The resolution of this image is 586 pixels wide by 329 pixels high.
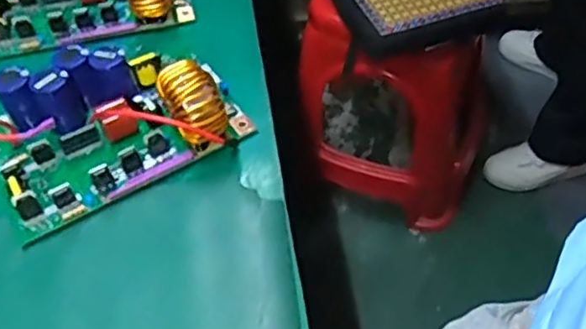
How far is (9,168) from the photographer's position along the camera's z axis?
0.506 meters

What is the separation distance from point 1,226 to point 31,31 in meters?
0.212

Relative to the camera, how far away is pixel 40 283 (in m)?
0.467

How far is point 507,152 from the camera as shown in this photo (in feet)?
4.182

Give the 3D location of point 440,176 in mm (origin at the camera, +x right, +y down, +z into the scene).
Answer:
(288, 24, 1206)

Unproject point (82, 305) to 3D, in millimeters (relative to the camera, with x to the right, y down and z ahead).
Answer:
(-143, 97, 457)

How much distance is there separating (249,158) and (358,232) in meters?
0.788

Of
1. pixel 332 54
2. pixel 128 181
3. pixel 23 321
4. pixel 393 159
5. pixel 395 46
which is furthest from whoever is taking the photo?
pixel 393 159

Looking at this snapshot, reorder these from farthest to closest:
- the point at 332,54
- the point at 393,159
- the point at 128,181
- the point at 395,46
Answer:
the point at 393,159, the point at 332,54, the point at 395,46, the point at 128,181

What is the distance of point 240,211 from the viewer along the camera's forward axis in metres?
0.494

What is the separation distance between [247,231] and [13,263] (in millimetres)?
167

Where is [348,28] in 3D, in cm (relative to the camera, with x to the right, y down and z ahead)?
(8.7, -21.1, 95.8)

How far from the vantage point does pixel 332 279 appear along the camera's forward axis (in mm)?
1240

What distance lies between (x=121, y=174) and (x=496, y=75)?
123.2cm

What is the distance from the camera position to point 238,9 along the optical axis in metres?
0.640

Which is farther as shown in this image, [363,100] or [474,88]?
[363,100]

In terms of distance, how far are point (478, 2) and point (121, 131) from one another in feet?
2.092

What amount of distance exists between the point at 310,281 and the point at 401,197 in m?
0.238

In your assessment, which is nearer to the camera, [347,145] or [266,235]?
[266,235]

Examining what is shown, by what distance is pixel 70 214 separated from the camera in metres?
0.493

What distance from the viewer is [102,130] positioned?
533 mm

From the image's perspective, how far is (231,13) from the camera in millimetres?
640
